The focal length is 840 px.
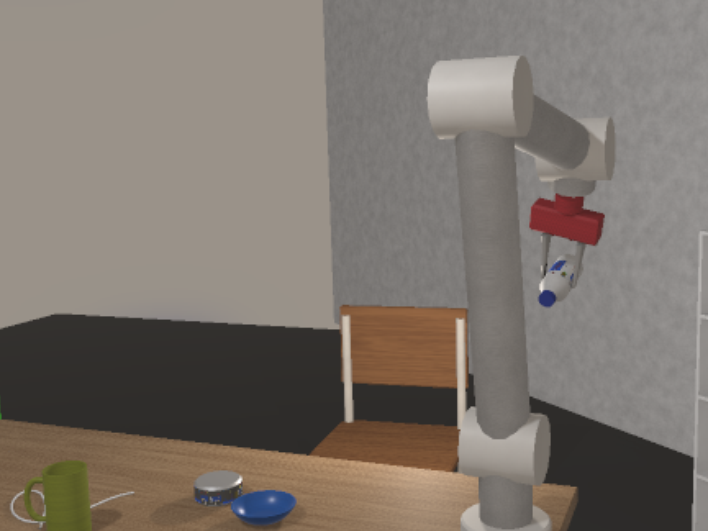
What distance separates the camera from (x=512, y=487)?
1.26 metres

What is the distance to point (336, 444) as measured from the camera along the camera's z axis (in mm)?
2598

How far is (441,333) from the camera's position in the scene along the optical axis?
8.794ft

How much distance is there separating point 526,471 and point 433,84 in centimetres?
57.4

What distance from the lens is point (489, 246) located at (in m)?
1.16

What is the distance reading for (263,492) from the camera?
1471mm

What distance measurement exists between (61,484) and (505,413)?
0.71m

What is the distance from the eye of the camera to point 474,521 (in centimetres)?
130.2

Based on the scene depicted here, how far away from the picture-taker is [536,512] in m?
1.33

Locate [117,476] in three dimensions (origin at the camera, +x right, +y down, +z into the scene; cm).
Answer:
(-45.4, 40.5, 164.2)

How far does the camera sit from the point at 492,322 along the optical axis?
3.912 ft

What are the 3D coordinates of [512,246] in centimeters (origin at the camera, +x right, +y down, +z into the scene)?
(22.0, -2.6, 116.5)

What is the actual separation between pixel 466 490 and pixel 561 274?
1.419ft

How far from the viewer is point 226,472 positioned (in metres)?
1.54

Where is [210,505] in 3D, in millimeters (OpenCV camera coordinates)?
(-248, 418, 1481)
